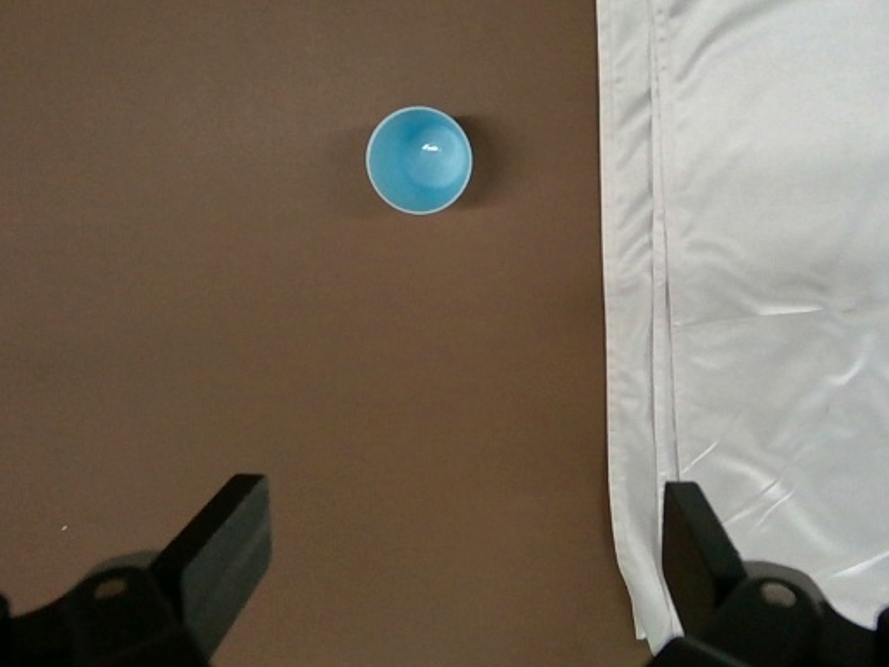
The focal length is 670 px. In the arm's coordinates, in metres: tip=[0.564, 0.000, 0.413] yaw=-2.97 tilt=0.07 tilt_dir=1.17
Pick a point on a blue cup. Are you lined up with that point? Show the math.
Blue cup: at (418, 155)
Going straight down, the gripper lands at: (517, 259)
Error right in the image: about -0.081 m
Error up in the image: about 0.090 m
Image right, in the arm's axes = (cos(yaw), sin(yaw)) = (cos(-2.97), sin(-2.97)) = (-0.985, -0.171)
Image up, in the arm's axes = (-sin(yaw), cos(yaw)) = (0.171, -0.985)
Move = error right * image right + error up * image up = -0.081 * (-0.985, -0.171) + 0.090 * (0.171, -0.985) = (0.095, -0.075) m
New position = tip + move = (0.564, 0.000) + (0.095, -0.075) = (0.659, -0.075) m
Distance to move = sqrt(0.095^2 + (-0.075)^2) = 0.121 m
Lined up (within 0.02 m)? 0.121 >= 0.02, so no
